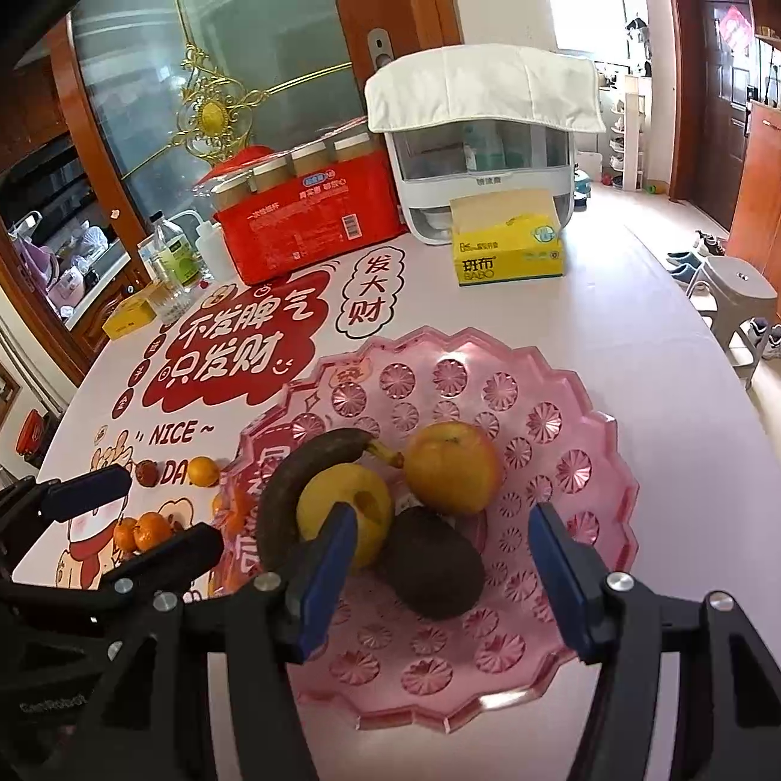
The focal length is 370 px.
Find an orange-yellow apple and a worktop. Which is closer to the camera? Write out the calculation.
Orange-yellow apple: at (453, 469), depth: about 21.8 cm
Worktop: at (639, 336), depth: about 34.6 cm
Depths: 21.8 < 34.6
Answer: orange-yellow apple
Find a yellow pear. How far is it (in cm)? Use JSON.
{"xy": [333, 488], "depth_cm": 21.9}
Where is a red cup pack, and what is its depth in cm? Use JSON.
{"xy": [315, 231], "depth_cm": 50.3}
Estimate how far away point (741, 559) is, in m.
0.20
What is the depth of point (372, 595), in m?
0.23
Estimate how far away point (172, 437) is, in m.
0.37
